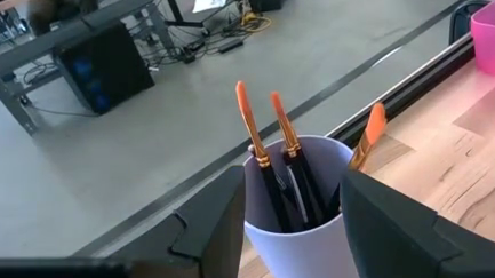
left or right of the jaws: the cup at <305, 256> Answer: right
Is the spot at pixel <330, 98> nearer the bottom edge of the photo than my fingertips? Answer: no
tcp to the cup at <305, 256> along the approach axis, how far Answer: about 62 millimetres
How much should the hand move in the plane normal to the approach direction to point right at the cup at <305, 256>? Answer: right: 14 millimetres; down: 81 millimetres
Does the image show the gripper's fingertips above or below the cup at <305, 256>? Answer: above
